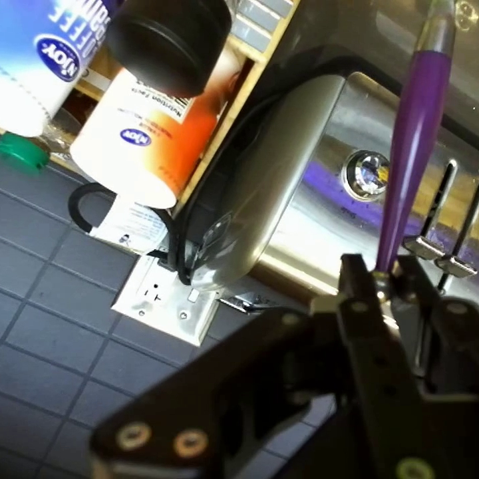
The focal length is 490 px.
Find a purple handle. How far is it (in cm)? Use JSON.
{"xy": [425, 88], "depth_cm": 13.4}
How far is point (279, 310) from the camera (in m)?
0.126
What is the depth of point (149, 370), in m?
0.575
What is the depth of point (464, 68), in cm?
37.4
